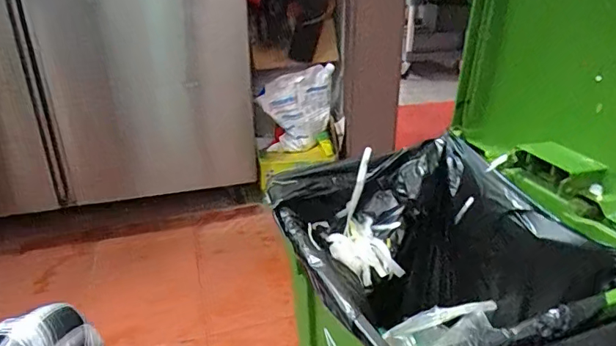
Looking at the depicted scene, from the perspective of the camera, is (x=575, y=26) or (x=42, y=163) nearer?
(x=575, y=26)

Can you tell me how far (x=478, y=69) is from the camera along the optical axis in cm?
74.4

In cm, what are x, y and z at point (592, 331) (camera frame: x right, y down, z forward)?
(26.1, 14.6, 43.6)

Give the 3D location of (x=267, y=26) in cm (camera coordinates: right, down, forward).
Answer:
(-14.6, -52.4, 169.8)

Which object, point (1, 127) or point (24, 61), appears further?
point (1, 127)

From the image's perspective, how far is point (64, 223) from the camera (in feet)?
5.560

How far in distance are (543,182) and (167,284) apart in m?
1.139

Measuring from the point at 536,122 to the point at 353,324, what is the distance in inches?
18.50

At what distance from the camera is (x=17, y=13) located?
1129 mm

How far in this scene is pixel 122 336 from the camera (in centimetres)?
119.3

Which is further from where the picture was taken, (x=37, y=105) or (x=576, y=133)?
(x=37, y=105)

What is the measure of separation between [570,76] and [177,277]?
1.217 metres

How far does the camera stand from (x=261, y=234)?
165.5 cm

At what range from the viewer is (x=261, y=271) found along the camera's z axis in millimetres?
1533

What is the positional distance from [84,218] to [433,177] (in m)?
1.389

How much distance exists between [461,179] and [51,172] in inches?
53.44

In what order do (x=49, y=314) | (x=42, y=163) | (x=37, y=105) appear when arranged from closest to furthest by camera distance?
1. (x=49, y=314)
2. (x=37, y=105)
3. (x=42, y=163)

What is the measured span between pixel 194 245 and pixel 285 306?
46.5 cm

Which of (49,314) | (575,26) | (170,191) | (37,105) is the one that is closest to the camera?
(49,314)

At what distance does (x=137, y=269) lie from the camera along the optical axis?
4.978 feet

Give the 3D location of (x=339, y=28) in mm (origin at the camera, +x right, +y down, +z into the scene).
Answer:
(101, -472, 1545)

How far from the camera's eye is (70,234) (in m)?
1.720

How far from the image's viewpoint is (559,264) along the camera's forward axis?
2.090 feet
